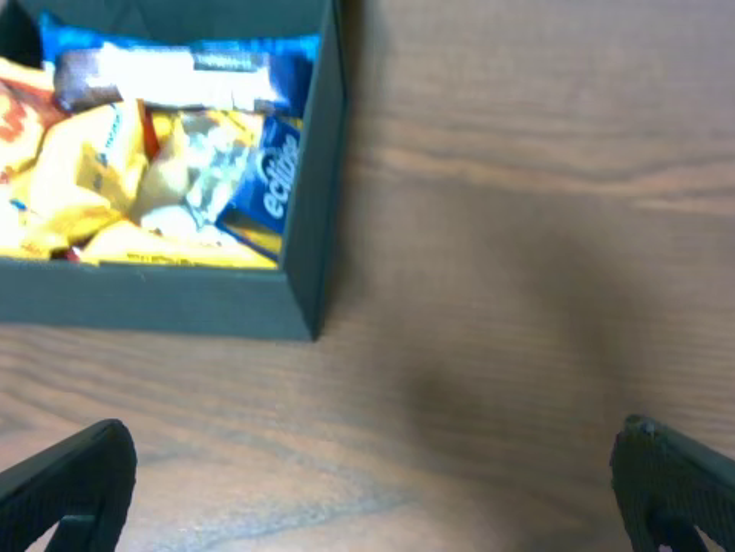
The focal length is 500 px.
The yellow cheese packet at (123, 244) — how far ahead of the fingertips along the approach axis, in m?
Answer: Looking down the gripper's axis, the fingertips are behind the yellow cheese packet at (123, 244) by 0.150 metres.
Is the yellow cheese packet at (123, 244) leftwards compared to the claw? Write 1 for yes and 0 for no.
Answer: 1
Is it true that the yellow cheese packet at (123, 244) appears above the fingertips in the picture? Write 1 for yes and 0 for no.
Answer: 1.
